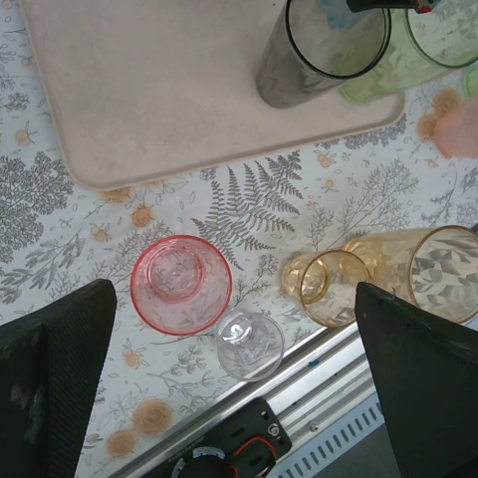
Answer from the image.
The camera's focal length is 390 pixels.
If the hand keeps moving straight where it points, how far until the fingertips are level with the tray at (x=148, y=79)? About 29.5 centimeters
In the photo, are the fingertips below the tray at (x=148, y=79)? Yes
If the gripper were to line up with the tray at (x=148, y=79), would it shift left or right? Left
